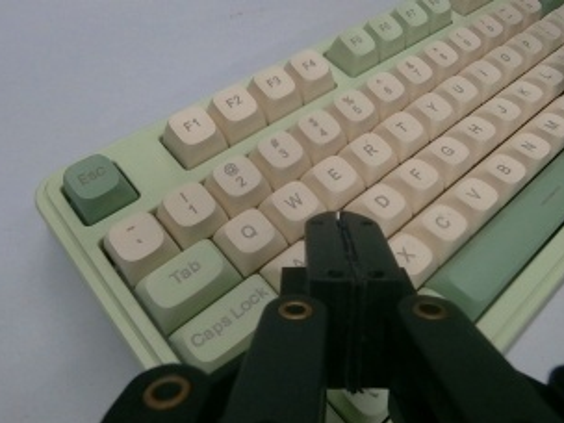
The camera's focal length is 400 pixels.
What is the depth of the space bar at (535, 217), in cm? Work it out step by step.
Real span: about 1.7 cm
Edges: (514, 198), (552, 233)
Span in pixels = sqrt((552 - 514)^2 + (233 - 198)^2) = 52 px
Depth = focal length * real span / span in pixels = 400 * 1.7 / 52 = 13.1 cm
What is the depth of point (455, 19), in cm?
21.1
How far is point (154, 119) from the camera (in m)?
0.200
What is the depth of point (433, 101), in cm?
16.8
